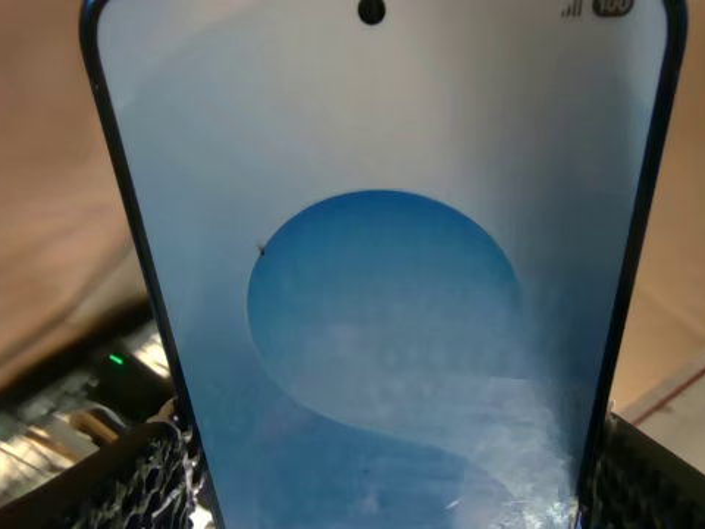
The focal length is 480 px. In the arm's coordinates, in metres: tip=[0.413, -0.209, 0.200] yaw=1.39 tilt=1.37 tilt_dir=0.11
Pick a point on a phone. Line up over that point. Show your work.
Phone: at (385, 155)
Where the gripper would land: (392, 434)
Offset right in the image ~ 0.042 m
Offset up in the image ~ 0.019 m
Image right, in the arm's axes = (cos(yaw), sin(yaw)) = (cos(1.39), sin(1.39)) = (0.180, 0.984)
Image up, in the arm's axes = (-sin(yaw), cos(yaw)) = (-0.984, 0.180)
Move = offset right * image right + offset up * image up = 0.042 * (0.180, 0.984) + 0.019 * (-0.984, 0.180) = (-0.011, 0.045) m
Goal = tip + move = (0.413, -0.209) + (-0.011, 0.045) = (0.402, -0.164) m
Length of the move = sqrt((-0.011)**2 + 0.045**2) = 0.046 m
Lined up to begin with (within 0.02 m)? 0.046 >= 0.02, so no
